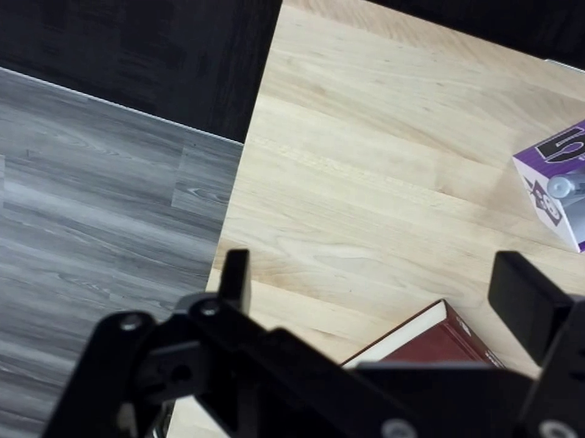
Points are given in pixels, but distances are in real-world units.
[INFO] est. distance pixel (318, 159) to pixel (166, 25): 95.7 centimetres
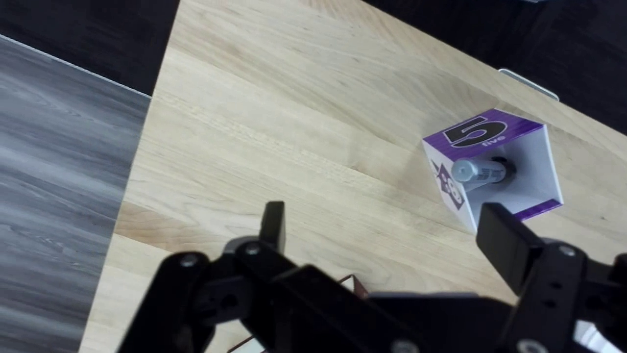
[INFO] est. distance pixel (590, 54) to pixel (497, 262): 143.3 centimetres
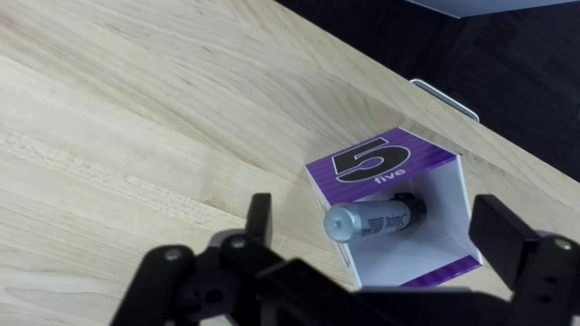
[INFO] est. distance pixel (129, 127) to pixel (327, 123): 13.7 centimetres
